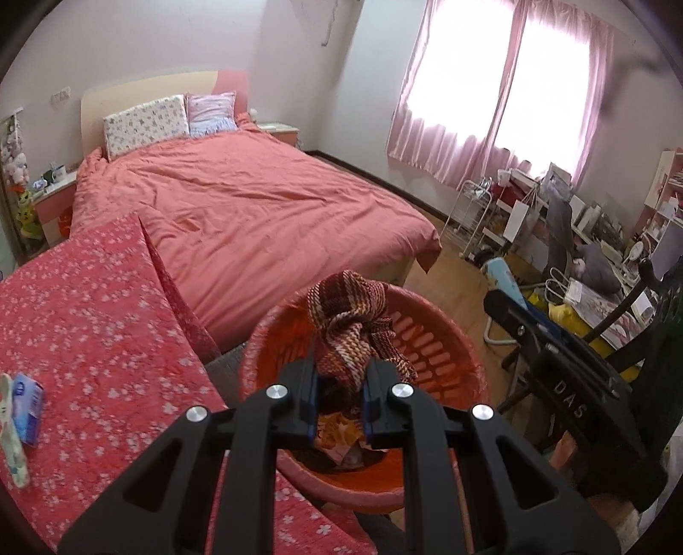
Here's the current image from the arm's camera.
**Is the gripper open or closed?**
Closed on a cloth

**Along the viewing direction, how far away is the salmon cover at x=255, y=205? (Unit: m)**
About 0.918 meters.

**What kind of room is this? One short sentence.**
It is a bedroom.

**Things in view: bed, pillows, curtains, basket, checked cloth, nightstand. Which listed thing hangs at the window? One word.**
Curtains

